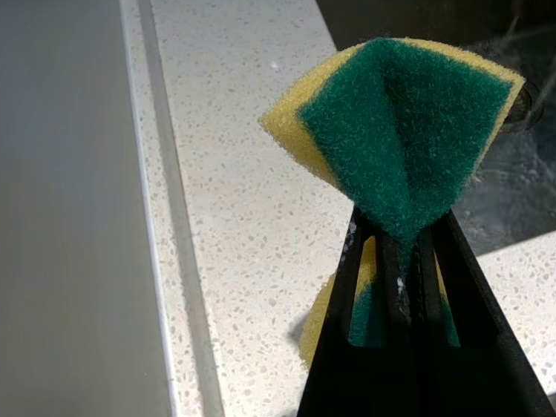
Give me the depth of the point at (536, 38). [cm]
69.9 centimetres
Camera distance of the point at (509, 53) (cm)?
69.7 centimetres
I want to know how far the point at (536, 38) is from the point at (509, 53). [cm]
5.3 centimetres
Does the point at (191, 205) appear closer to the camera than the point at (168, 354) in this picture?
Nope
Can you tell how far the point at (242, 352) is from the camera (cm)?
31.8 centimetres
Any idea how far the point at (191, 205) is from the point at (83, 276) (cm)?
16.6 centimetres
At what distance from the camera does the point at (76, 329) appear (cm)?
19.8 centimetres
Could you estimate how far the point at (83, 276) is from the camera (cm)?
21.8 centimetres
